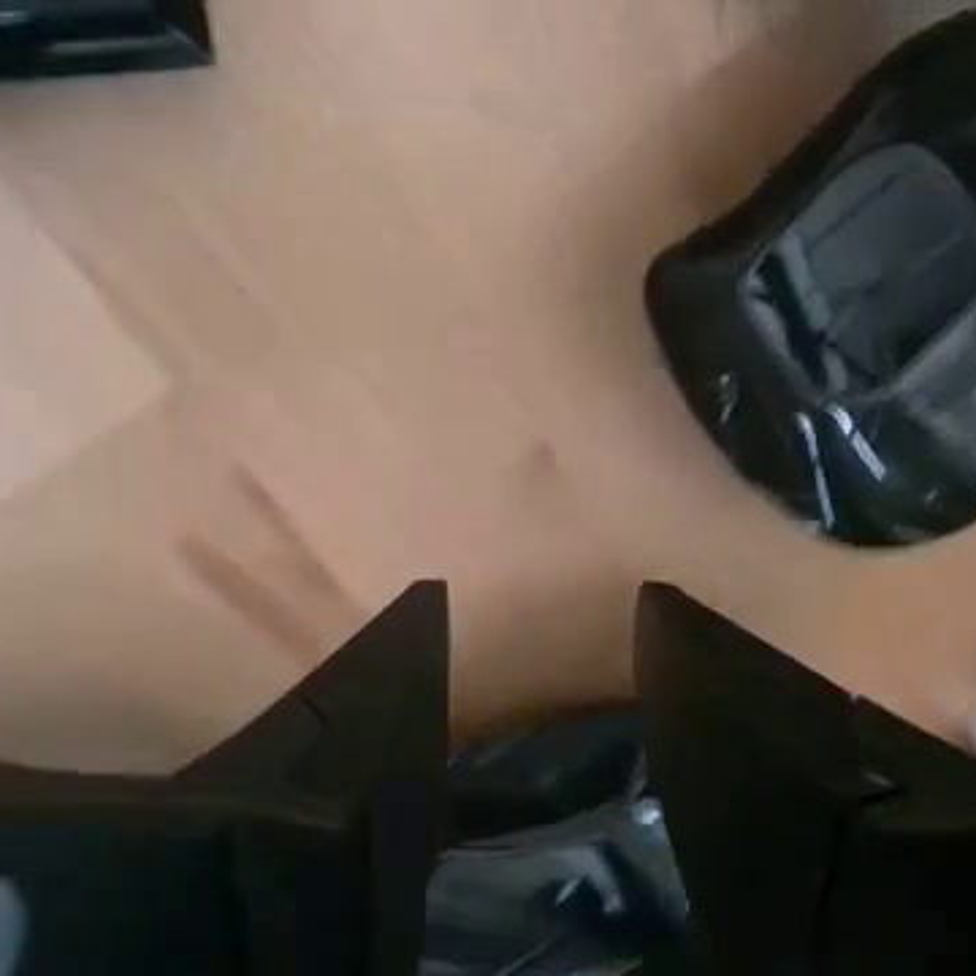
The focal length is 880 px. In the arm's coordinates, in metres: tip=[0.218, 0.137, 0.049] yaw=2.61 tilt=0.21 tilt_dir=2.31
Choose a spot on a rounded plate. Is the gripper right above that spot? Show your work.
Rounded plate: pixel (931, 272)
Where the gripper would land: (466, 461)
Gap right in the picture ≈ 0.067 m
Gap up in the picture ≈ 0.037 m
Picture right, in the arm's axes = (cos(yaw), sin(yaw)) = (cos(2.61), sin(2.61)) = (-0.862, 0.507)
Picture up, in the arm's axes = (-sin(yaw), cos(yaw)) = (-0.507, -0.862)
Move = gap right × picture right + gap up × picture up = 0.067 × (-0.862, 0.507) + 0.037 × (-0.507, -0.862) = (-0.077, 0.002) m
New position = tip + move = (0.218, 0.137) + (-0.077, 0.002) = (0.141, 0.139) m
Distance to move = √((-0.077)² + 0.002²) = 0.077 m
Lined up (within 0.02 m)? 0.077 ≥ 0.02, so no
